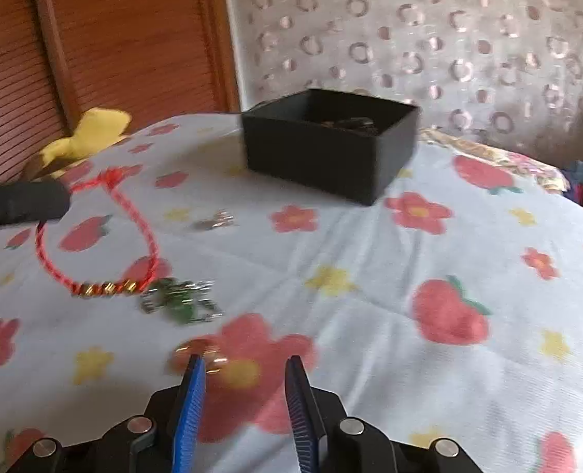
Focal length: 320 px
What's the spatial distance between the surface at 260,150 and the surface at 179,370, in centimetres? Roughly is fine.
20 cm
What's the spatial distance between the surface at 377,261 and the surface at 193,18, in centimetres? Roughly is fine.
130 cm
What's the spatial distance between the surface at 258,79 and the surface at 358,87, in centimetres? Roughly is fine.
73 cm
